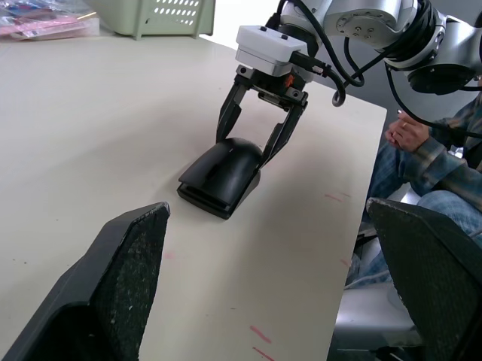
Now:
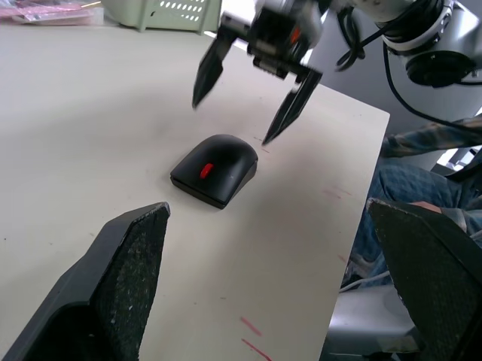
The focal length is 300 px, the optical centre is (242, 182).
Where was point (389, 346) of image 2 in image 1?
[395, 340]
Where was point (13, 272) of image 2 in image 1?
[35, 294]
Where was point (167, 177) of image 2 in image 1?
[173, 188]
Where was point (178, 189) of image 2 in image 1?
[184, 200]
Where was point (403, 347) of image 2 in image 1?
[408, 342]
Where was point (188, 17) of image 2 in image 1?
[183, 22]
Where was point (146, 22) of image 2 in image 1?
[142, 29]
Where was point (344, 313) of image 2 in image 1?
[350, 310]
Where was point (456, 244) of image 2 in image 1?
on the gripper
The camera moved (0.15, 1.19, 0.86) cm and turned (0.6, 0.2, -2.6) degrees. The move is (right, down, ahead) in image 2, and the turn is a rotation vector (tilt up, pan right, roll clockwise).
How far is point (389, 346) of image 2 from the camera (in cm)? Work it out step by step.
Same point in image 1: (395, 340)
Lens distortion: small
Without the rotation = (395, 340) rotated by (-0.6, -0.2, 2.6) degrees = (387, 351)
Disparity in y = 351 - 346 = 5 px, too small to triangulate
Depth ≈ 40.5 cm
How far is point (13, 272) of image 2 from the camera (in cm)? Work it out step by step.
Same point in image 1: (35, 294)
Lens distortion: small
Without the rotation = (35, 294) rotated by (-0.6, -0.2, 2.6) degrees = (28, 288)
Disparity in y = 288 - 272 = 16 px
Pixels from centre = 288 - 182 = 106 px
Depth = (focal length · move down - pixels from centre · move ahead) / disparity = (300 · 1.19 - 106 · 0.86) / 16 = (357 - 91.16) / 16 = 265.84 / 16 = 16.6 cm
